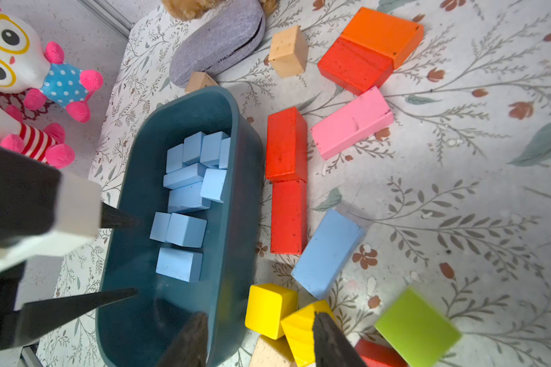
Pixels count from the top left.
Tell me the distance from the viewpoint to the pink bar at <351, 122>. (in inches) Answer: Approximately 7.3 in.
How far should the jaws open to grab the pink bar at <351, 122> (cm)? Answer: Something like 3.0 cm.
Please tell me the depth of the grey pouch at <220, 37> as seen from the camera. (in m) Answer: About 0.274 m from the camera.
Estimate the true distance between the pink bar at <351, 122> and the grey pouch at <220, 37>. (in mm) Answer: Roughly 195 mm.
